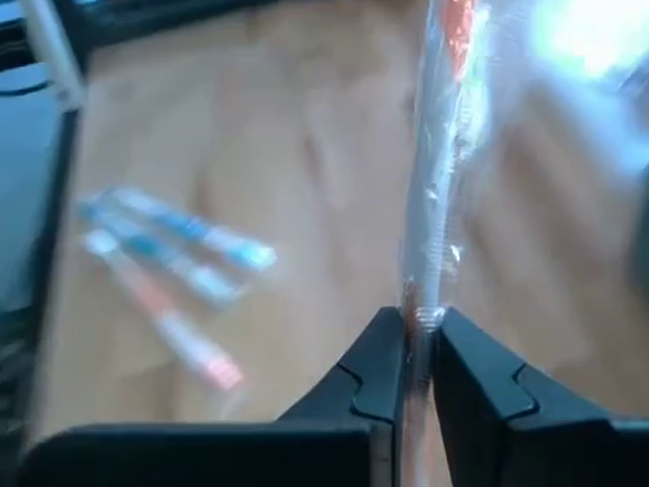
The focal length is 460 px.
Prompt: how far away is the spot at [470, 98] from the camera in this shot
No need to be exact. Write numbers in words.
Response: Forty-two centimetres.

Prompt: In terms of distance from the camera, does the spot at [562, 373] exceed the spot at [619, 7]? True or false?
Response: False.

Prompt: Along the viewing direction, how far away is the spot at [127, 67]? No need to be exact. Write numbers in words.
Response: Fifty-four centimetres.

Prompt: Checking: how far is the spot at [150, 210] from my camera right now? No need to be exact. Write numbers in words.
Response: Forty-one centimetres.

